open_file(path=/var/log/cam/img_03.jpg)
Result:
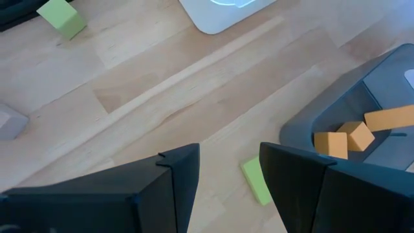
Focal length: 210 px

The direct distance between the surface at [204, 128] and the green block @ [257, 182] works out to 99 mm.
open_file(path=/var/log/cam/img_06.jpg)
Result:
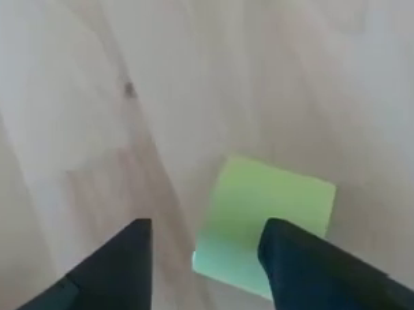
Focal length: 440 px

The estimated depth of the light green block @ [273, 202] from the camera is 105 mm.
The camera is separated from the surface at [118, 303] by 67 mm.
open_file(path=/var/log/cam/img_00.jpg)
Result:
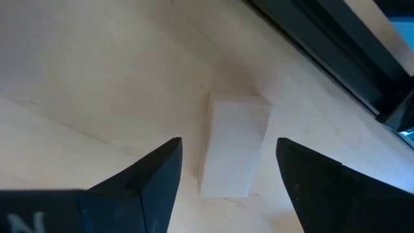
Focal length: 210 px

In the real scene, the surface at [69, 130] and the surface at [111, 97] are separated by 30 mm, point to point.
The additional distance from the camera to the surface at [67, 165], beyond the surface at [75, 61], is 23 mm.
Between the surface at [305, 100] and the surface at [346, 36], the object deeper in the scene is the surface at [305, 100].
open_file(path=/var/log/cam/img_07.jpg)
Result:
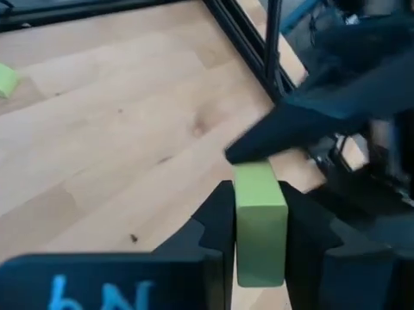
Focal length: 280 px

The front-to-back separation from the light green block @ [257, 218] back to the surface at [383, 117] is 26 mm.
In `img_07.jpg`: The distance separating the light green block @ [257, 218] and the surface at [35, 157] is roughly 310 mm.
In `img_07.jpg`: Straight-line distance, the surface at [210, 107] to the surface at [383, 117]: 388 mm.
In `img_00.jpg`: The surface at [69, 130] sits 111 mm from the camera.
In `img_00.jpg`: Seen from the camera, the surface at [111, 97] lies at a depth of 106 mm.
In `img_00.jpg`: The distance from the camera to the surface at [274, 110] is 120 mm.
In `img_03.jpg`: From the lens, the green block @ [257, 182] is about 272 mm away.
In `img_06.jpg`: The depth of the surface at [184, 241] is 111 mm.
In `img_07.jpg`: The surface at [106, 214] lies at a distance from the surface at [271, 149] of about 268 mm.
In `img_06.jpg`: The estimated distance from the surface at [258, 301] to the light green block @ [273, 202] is 25 mm.
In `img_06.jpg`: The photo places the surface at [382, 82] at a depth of 101 mm.
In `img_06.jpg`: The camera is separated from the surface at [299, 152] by 105 mm.
